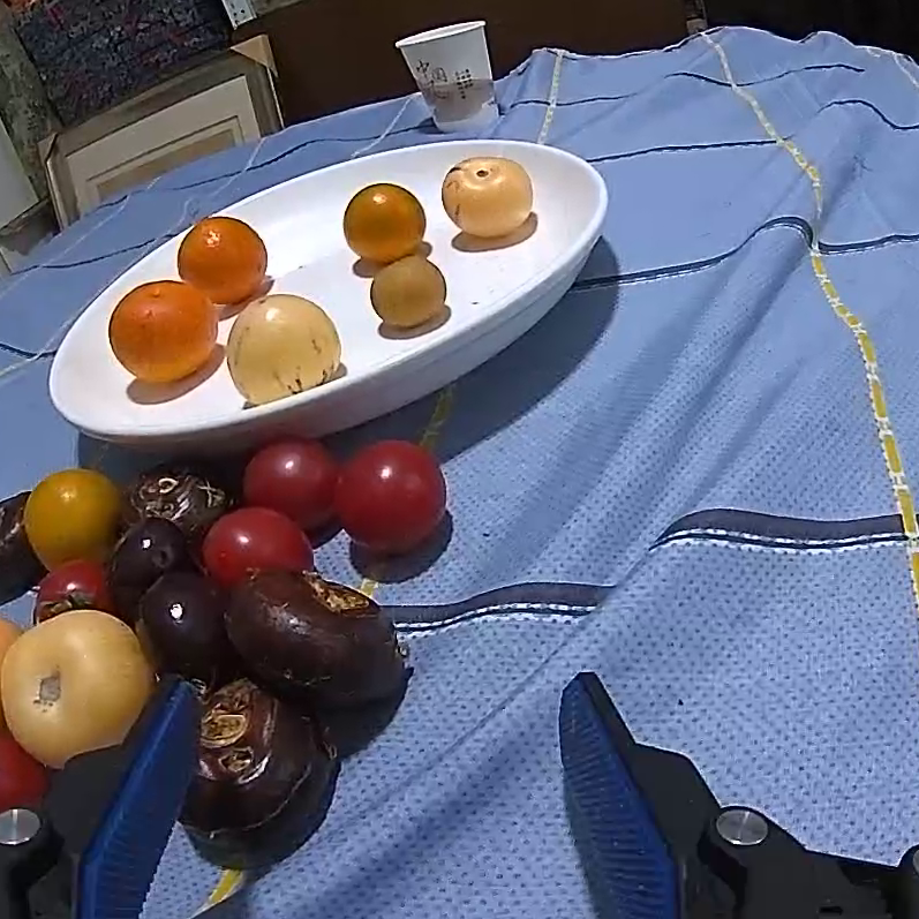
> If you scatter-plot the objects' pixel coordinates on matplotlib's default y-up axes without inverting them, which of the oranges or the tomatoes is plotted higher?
the tomatoes
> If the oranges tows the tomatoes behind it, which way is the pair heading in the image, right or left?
left
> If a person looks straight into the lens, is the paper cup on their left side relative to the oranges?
yes
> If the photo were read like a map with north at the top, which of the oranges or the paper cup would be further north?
the paper cup
